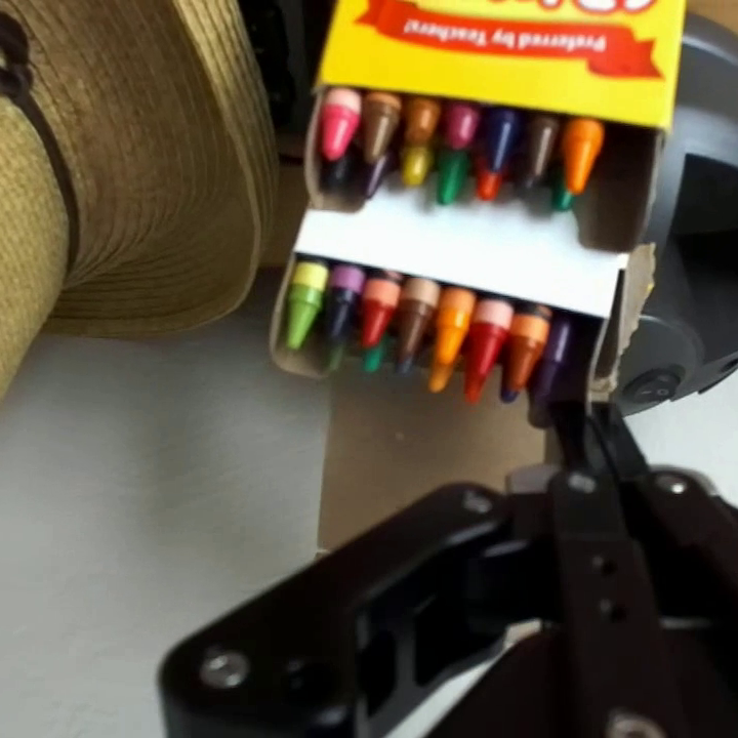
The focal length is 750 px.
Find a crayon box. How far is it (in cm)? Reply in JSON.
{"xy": [566, 59], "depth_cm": 14.4}
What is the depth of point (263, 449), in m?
0.34
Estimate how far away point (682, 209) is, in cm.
25.3
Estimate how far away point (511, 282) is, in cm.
15.6
